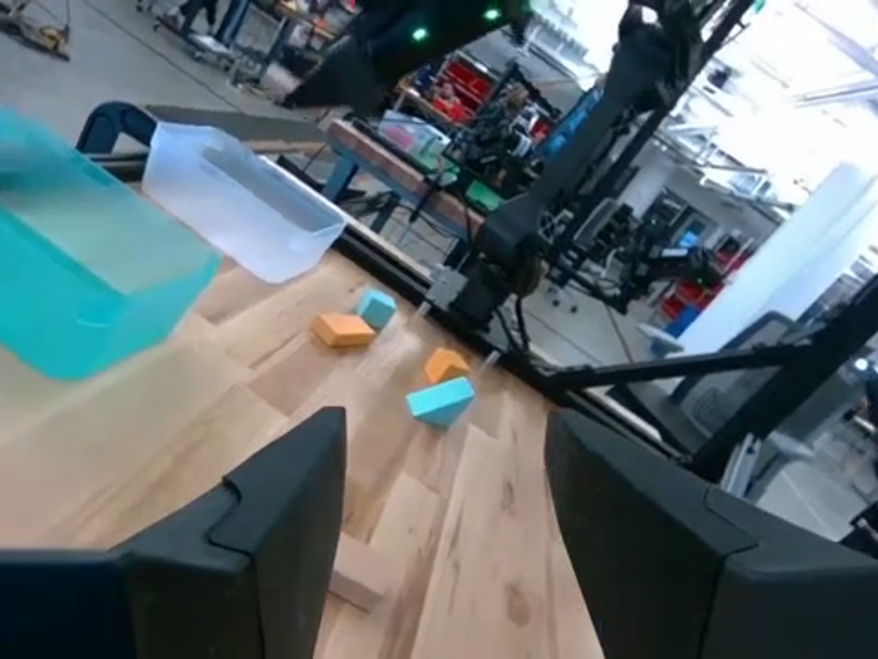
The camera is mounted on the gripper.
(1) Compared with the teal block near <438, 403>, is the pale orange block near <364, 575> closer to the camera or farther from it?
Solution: closer
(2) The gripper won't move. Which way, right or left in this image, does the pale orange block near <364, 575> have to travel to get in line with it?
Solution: right
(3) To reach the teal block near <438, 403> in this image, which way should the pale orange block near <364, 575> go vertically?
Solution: up
